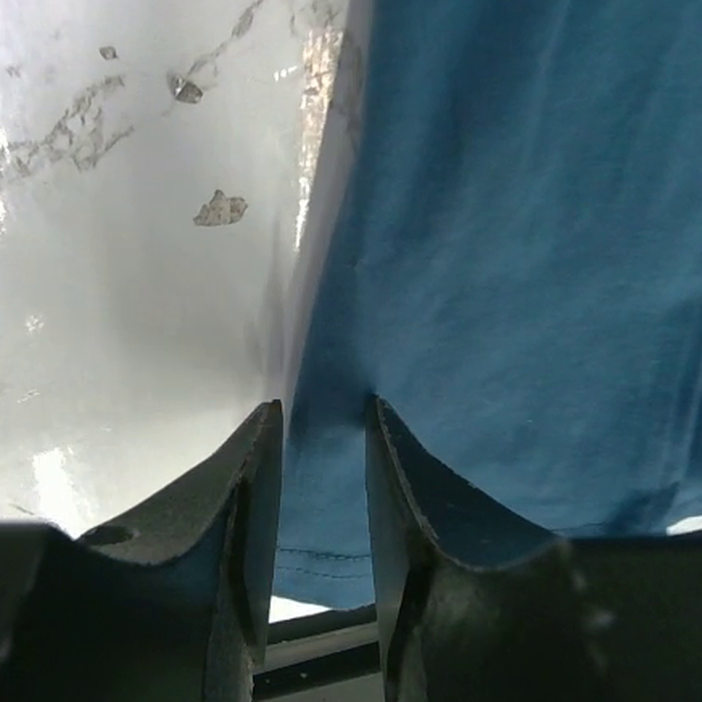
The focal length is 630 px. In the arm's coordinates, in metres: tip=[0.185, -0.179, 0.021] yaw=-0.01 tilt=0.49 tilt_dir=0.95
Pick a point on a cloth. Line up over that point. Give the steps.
Cloth: pixel (578, 277)
Spot straight below the gripper: (305, 386)
Offset right in the image ~ 0.074 m
Offset up in the image ~ 0.022 m
Image right, in the arm's axes = (cos(yaw), sin(yaw)) = (cos(-0.01), sin(-0.01)) = (1.000, -0.010)
Image up, in the arm's axes = (-sin(yaw), cos(yaw)) = (0.010, 1.000)
Move = offset right * image right + offset up * image up = 0.074 * (1.000, -0.010) + 0.022 * (0.010, 1.000) = (0.074, 0.021) m
Target = tip + move = (0.185, -0.179) + (0.074, 0.021) = (0.259, -0.158) m
Distance to move = sqrt(0.074**2 + 0.021**2) = 0.077 m
Lined up before moving (within 0.02 m)? 0.077 >= 0.02, so no
